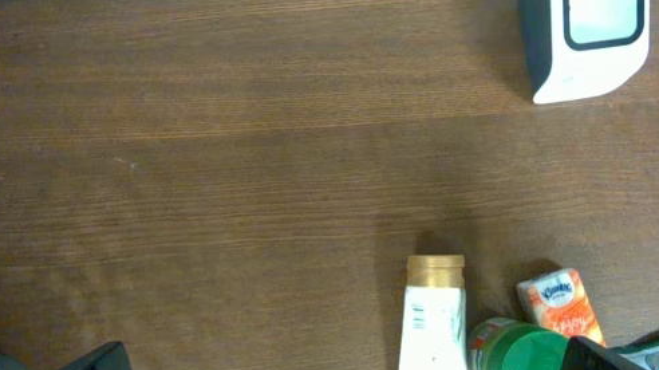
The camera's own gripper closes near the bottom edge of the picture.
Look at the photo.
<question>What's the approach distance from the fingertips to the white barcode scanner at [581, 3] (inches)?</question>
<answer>12.8 inches</answer>
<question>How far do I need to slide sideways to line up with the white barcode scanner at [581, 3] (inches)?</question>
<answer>7.6 inches to the right</answer>
